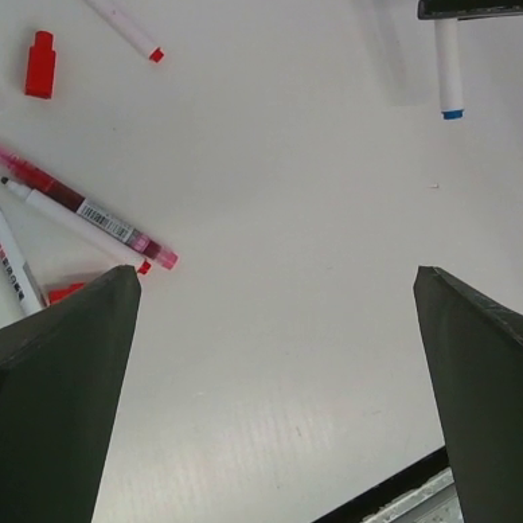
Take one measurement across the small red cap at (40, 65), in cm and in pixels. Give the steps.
Actual span ≈ 3.6 cm
Endpoints: (37, 98), (45, 31)
Span in the image = √((45 − 37)² + (98 − 31)²) = 67 px
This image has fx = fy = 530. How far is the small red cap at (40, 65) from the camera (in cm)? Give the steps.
Distance from the camera = focal length × actual span / span in the image = 530 × 3.6 / 67 = 28.5 cm
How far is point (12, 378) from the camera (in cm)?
8.1
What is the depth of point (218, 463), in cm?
28.9
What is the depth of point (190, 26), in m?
0.322
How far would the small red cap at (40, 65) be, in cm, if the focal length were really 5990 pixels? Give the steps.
Distance from the camera = focal length × actual span / span in the image = 5990 × 3.6 / 67 = 321.9 cm
